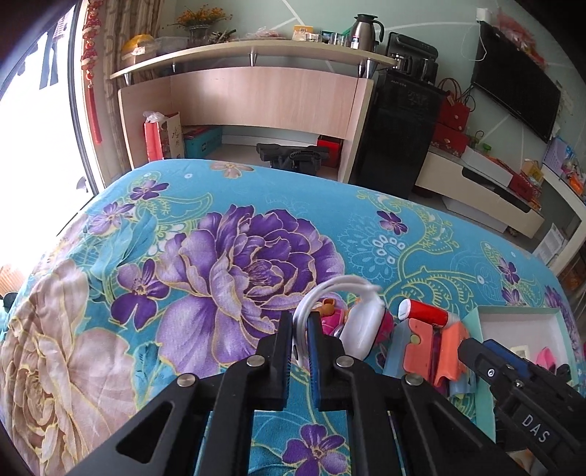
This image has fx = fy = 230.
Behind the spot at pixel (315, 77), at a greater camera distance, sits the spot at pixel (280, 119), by 22.5 cm.
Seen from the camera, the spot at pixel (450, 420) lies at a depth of 4.1 cm.
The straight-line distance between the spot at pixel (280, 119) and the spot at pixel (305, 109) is 16.2 cm.
